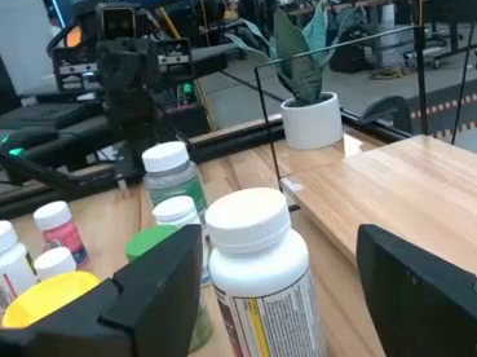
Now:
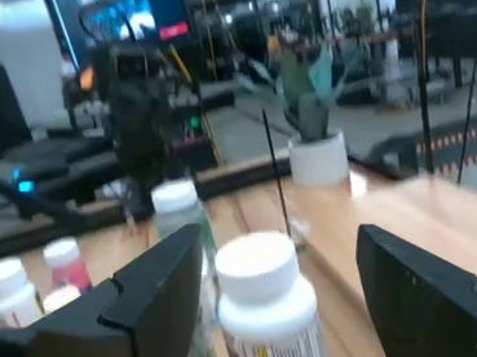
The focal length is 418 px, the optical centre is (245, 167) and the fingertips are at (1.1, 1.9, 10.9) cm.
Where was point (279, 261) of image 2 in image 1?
[270, 213]
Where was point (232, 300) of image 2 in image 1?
[222, 254]
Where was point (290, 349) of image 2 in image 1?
[281, 302]
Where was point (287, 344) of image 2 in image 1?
[279, 298]
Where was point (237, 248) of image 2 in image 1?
[228, 204]
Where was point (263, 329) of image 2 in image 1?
[254, 282]
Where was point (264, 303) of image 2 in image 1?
[255, 257]
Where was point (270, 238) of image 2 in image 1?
[262, 193]
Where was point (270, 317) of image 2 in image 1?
[261, 270]
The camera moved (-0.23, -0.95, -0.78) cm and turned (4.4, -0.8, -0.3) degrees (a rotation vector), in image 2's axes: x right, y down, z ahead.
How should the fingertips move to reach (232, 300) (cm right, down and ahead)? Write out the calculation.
Match in image 1: (222, 254)
Lens distortion: small, but the shift is too small to rely on once the turn is undone
Depth by eye ≈ 25.4 cm
Right of the camera = (x - centre x) * depth / focal length = (232 - 245) * 25.4 / 418 = -0.8 cm
Down from the camera = (y - centre y) * depth / focal length = (300 - 167) * 25.4 / 418 = 8.1 cm
Offset = (right, down, depth) - fingertips = (-0.8, 8.1, 25.4) - (1.1, 1.9, 10.9) = (-1.9, 6.2, 14.5) cm
Between the fingers? no
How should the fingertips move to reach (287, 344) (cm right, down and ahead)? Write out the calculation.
Match in image 1: (279, 298)
Lens distortion: small
With the camera's turn undone = (279, 298) rotated by (-4.4, 0.8, 0.3) degrees = (285, 335)
Disparity in y = 335 - 344 = -9 px, too small to triangulate
Depth by eye ≈ 24.6 cm
Right of the camera = (x - centre x) * depth / focal length = (287 - 245) * 24.6 / 418 = 2.5 cm
Down from the camera = (y - centre y) * depth / focal length = (344 - 167) * 24.6 / 418 = 10.4 cm
Offset = (right, down, depth) - fingertips = (2.5, 10.4, 24.6) - (1.1, 1.9, 10.9) = (1.4, 8.5, 13.7) cm
Between the fingers? no
